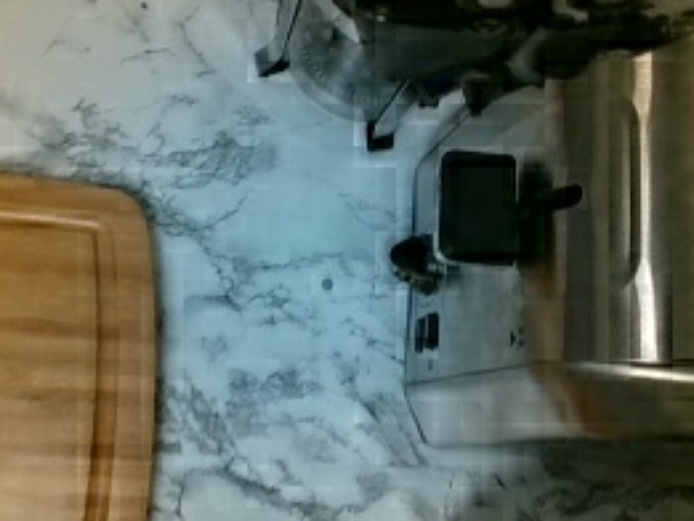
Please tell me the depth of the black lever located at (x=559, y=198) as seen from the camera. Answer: 272 mm.
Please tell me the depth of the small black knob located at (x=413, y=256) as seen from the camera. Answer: 369 mm.
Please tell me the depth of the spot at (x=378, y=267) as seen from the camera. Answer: 423 mm.
